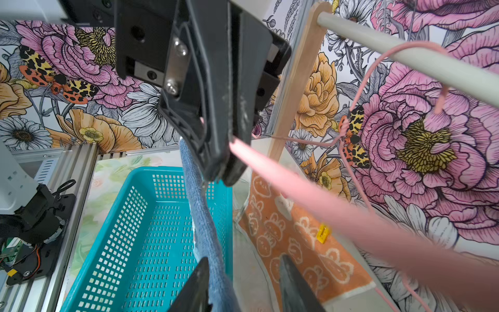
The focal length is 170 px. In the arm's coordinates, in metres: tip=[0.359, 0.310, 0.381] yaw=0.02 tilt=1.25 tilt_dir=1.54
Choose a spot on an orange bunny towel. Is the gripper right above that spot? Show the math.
Orange bunny towel: pixel (291, 234)
Where the gripper would land: (246, 262)
Gap right in the picture ~ 0.122 m
Gap up in the picture ~ 0.120 m
Picture right, in the arm's axes = (cos(yaw), sin(yaw)) = (cos(0.02), sin(0.02)) = (1.000, 0.020)
Picture up, in the arm's axes = (-sin(yaw), cos(yaw)) = (-0.020, 1.000)
Move = gap right * picture right + gap up * picture up = 0.122 * (1.000, 0.020) + 0.120 * (-0.020, 1.000) = (0.120, 0.122) m
Goal = tip + move = (0.359, 0.310) + (0.120, 0.122) = (0.479, 0.432) m
Length of the move = sqrt(0.120**2 + 0.122**2) = 0.171 m
Lined up (within 0.02 m)? 0.171 >= 0.02, so no
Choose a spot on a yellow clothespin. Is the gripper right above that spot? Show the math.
Yellow clothespin: pixel (322, 233)
Where the gripper would land: (246, 262)
Gap right in the picture ~ 0.135 m
Gap up in the picture ~ 0.084 m
Picture right, in the arm's axes = (cos(yaw), sin(yaw)) = (cos(0.02), sin(0.02)) = (1.000, 0.020)
Picture up, in the arm's axes = (-sin(yaw), cos(yaw)) = (-0.020, 1.000)
Move = gap right * picture right + gap up * picture up = 0.135 * (1.000, 0.020) + 0.084 * (-0.020, 1.000) = (0.133, 0.087) m
Goal = tip + move = (0.359, 0.310) + (0.133, 0.087) = (0.492, 0.397) m
Length of the move = sqrt(0.133**2 + 0.087**2) = 0.159 m
Lined up (within 0.02 m)? 0.159 >= 0.02, so no
